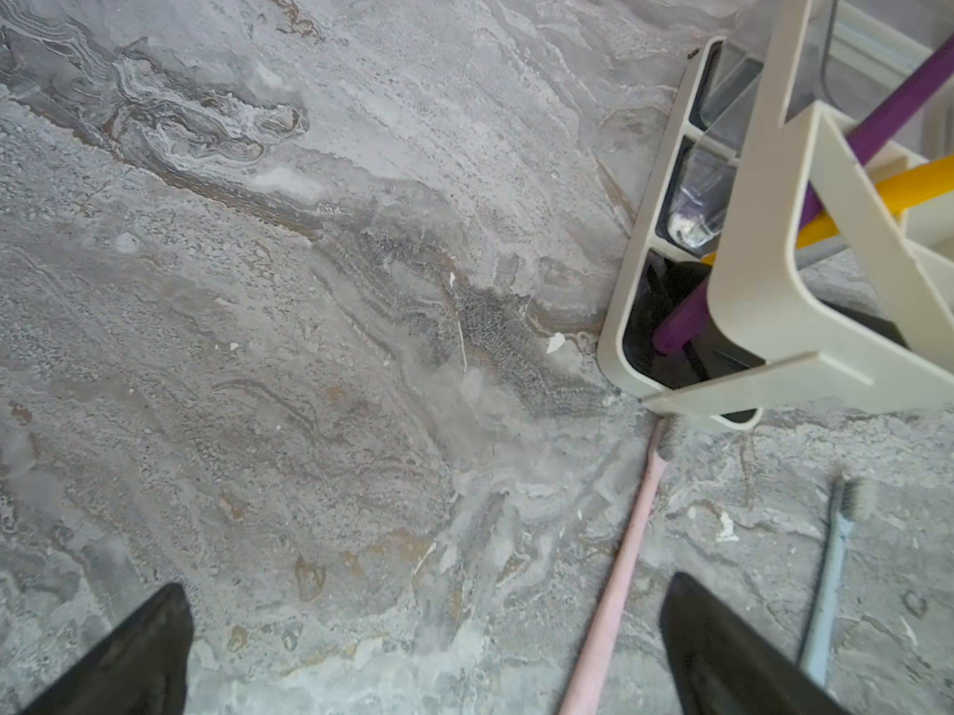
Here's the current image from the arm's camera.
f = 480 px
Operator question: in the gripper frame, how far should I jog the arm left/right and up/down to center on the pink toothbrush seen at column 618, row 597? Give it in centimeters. right: 8.6 centimeters and down: 10.9 centimeters
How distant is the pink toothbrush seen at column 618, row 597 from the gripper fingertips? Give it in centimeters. 15.8 centimeters
